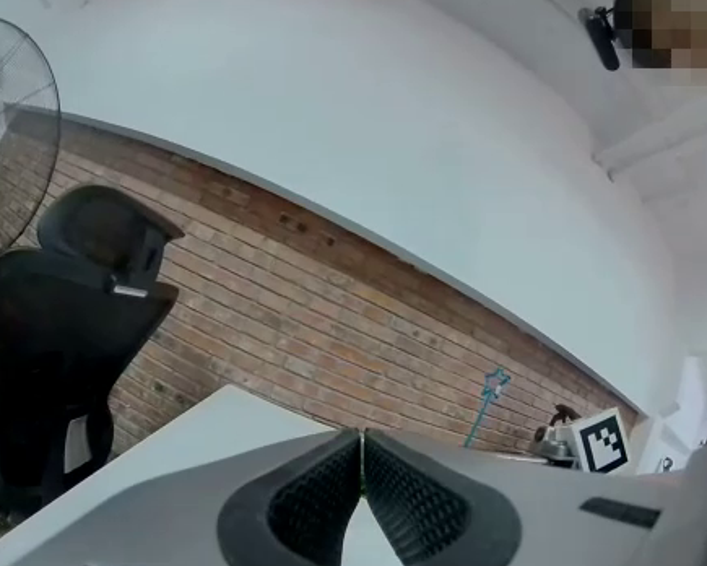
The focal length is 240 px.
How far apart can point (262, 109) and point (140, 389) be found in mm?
1133

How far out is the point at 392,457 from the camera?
0.251 ft

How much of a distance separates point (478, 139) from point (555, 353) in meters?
1.152

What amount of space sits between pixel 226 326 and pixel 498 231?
108.5 cm

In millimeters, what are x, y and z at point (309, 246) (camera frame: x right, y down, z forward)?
(-160, -135, 892)

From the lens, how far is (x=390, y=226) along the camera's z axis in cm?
81.1

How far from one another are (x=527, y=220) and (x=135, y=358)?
1679mm

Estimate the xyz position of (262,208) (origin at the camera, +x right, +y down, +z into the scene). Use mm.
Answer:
(-338, -279, 877)

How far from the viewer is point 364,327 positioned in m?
0.894

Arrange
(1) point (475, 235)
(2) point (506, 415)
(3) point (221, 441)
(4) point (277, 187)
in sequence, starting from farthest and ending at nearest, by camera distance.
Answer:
1. (2) point (506, 415)
2. (1) point (475, 235)
3. (4) point (277, 187)
4. (3) point (221, 441)

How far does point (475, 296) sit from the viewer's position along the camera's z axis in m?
0.895

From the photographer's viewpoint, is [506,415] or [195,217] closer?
[195,217]

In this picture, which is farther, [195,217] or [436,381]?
[436,381]

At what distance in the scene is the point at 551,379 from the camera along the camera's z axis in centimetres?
105.0

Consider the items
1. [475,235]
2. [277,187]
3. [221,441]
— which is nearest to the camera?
[221,441]

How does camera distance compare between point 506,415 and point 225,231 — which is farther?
point 506,415

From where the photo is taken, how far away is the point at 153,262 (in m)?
0.435

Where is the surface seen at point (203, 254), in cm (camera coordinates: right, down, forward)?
(-54.2, -11.1, 81.7)

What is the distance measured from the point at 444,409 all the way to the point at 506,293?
1.771 feet

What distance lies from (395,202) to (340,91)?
51.2cm

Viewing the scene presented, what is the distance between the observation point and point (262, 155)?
2.508 feet

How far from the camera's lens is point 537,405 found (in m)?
1.014

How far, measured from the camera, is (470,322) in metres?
0.983
